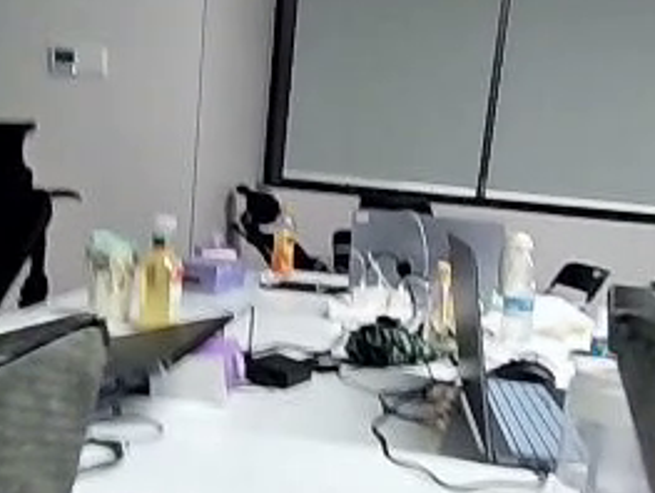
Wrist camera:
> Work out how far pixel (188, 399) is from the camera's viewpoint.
91.0 cm
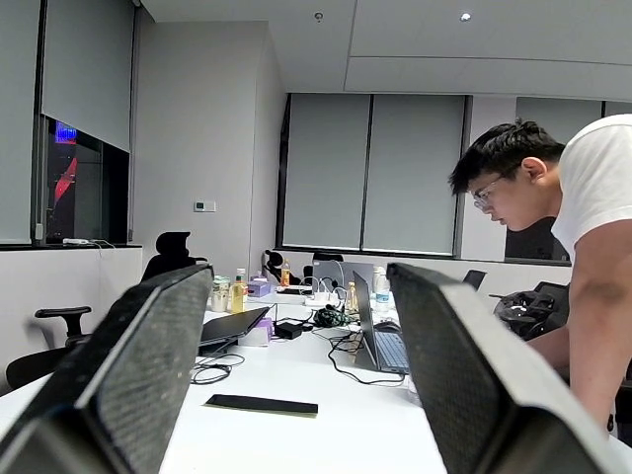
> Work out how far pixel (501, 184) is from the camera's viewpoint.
73.0 cm
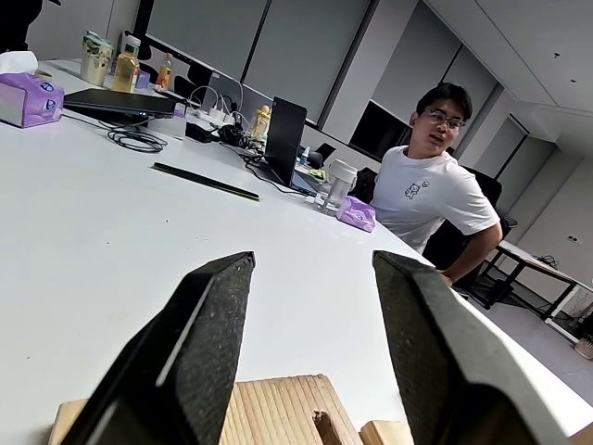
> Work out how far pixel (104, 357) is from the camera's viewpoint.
18.7 cm
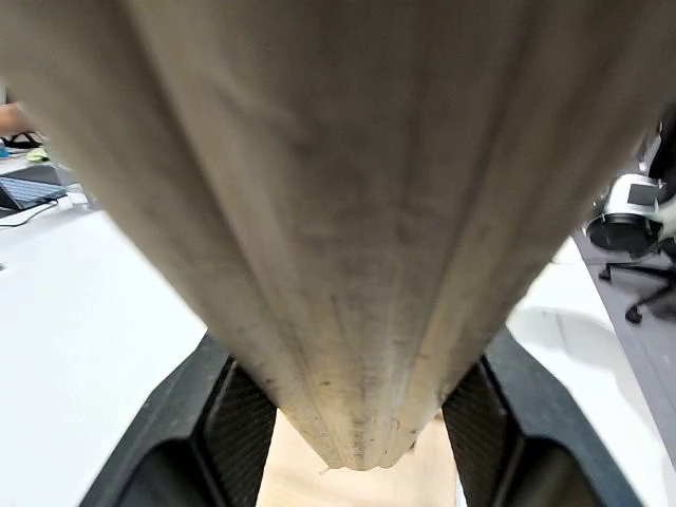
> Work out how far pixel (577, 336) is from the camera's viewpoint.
36.7 cm
